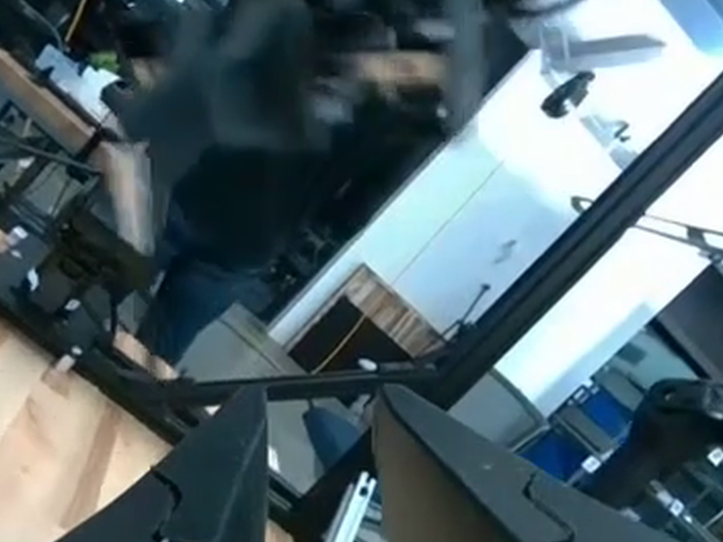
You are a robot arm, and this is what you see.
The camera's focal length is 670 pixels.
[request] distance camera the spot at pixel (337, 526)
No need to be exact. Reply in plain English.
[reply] In camera coordinates, the spot at pixel (337, 526) has a depth of 0.7 m.
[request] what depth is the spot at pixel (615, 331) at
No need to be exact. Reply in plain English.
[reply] Relative to the camera, the spot at pixel (615, 331) sits at a depth of 4.7 m.
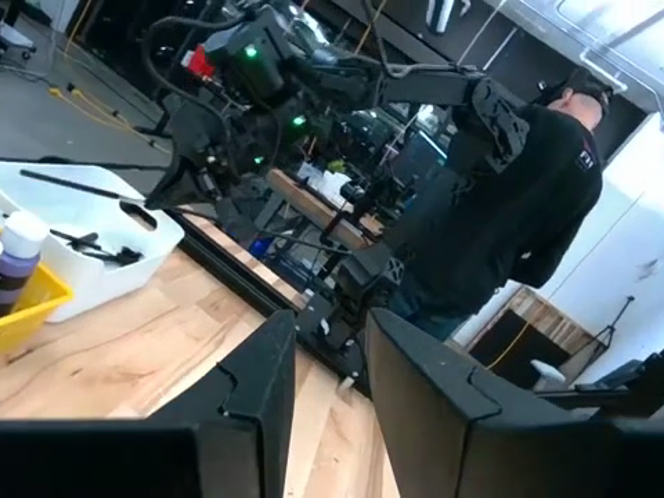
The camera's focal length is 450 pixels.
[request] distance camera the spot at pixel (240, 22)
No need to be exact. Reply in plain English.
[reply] In camera coordinates, the spot at pixel (240, 22) has a depth of 0.4 m.
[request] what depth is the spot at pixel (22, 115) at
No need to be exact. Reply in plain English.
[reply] Relative to the camera, the spot at pixel (22, 115) sits at a depth of 2.9 m.
